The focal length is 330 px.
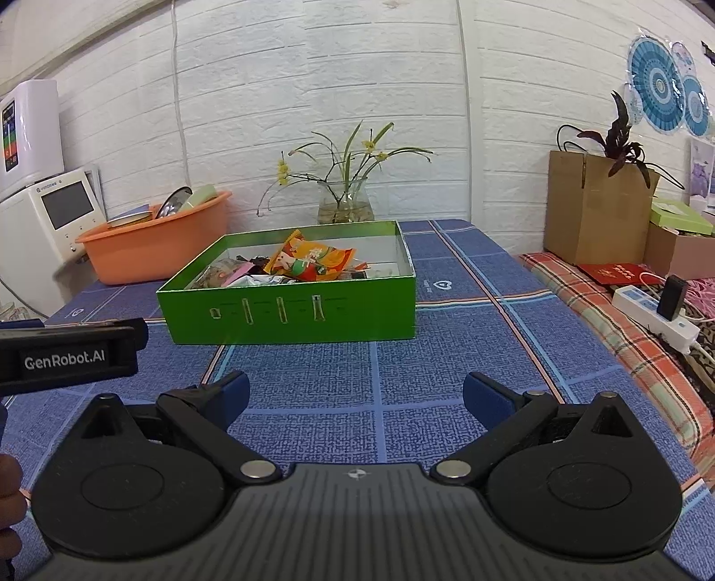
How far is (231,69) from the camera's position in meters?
0.590

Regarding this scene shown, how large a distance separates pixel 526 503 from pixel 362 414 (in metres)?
0.217

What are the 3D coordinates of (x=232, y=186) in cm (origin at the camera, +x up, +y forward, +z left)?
(24.3, 71.3, 29.7)

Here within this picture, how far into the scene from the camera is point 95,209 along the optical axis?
66.6cm

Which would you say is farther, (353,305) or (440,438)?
(353,305)

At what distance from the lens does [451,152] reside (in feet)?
2.251

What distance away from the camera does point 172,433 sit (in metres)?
0.072

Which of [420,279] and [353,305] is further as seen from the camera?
[420,279]

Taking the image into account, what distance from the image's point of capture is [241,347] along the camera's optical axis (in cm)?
34.1

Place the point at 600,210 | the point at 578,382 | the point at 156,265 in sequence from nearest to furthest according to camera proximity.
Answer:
the point at 578,382, the point at 156,265, the point at 600,210

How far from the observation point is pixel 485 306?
1.241 ft

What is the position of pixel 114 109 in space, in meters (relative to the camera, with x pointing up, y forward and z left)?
(0.472, 0.597, 0.641)

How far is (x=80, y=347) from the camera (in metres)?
0.101

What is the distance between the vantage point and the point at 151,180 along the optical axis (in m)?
0.693

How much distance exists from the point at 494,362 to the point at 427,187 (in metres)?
0.530

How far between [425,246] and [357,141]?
28.9 cm

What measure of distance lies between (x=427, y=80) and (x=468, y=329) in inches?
22.44

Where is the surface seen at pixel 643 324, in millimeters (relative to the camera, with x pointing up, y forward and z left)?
(-57, 409, -482)

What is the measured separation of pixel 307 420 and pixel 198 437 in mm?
196

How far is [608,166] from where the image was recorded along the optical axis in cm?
53.0

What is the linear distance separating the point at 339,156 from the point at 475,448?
28.03 inches

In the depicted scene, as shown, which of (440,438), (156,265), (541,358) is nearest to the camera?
(440,438)
